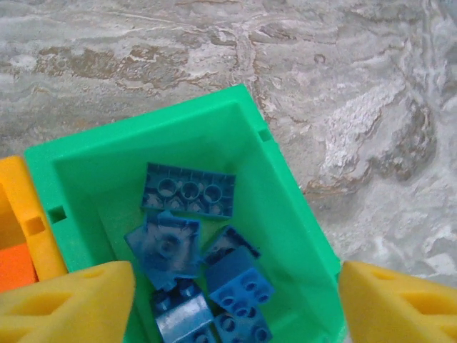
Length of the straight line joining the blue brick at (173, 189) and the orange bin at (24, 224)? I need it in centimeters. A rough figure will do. The vector from the blue brick at (173, 189) to the orange bin at (24, 224) has a length of 9 cm.
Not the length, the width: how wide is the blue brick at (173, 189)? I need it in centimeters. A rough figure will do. From the image, the width of the blue brick at (173, 189) is estimated at 3 cm.
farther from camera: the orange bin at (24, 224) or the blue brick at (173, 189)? When the orange bin at (24, 224) and the blue brick at (173, 189) are compared by camera distance, the farther is the blue brick.
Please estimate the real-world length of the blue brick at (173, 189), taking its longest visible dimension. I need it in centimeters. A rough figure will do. The estimated length of the blue brick at (173, 189) is 6 cm.
